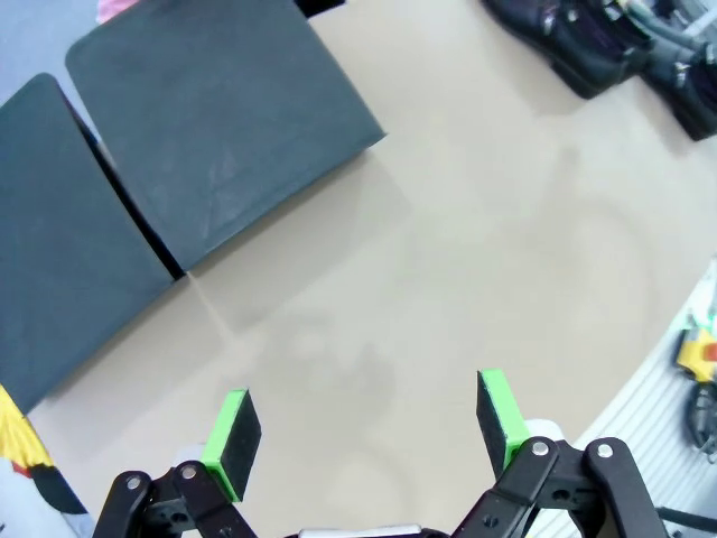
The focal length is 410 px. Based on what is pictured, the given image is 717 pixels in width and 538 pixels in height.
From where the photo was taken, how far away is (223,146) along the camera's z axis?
0.32m

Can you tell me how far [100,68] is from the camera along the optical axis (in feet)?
0.91

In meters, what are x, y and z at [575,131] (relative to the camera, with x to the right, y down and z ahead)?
(0.276, -0.187, 0.458)

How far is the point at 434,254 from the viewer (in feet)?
1.33

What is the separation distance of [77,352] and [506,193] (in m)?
0.46

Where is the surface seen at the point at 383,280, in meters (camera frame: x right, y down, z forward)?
(0.020, 0.005, 0.396)

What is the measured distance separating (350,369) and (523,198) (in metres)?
0.27

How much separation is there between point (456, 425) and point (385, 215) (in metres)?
0.22

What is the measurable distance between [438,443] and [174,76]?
424 mm

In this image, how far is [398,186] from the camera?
0.41 meters

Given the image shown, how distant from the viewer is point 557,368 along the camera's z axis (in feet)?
1.34

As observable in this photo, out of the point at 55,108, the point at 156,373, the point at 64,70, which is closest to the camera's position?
the point at 55,108

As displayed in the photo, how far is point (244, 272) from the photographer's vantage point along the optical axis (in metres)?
0.38

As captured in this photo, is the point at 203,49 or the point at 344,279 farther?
the point at 344,279

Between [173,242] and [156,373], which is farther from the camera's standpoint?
[156,373]

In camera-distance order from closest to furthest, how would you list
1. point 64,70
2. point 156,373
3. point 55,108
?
point 55,108, point 156,373, point 64,70

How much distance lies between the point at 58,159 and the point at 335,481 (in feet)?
1.29

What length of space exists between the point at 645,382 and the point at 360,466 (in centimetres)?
53.5

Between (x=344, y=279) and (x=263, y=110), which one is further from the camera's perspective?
(x=344, y=279)

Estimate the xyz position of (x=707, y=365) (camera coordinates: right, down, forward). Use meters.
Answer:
(0.616, 0.161, 0.526)

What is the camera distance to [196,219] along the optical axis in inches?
12.33

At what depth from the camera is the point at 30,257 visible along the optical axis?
0.27 meters

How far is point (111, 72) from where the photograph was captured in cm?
28.1
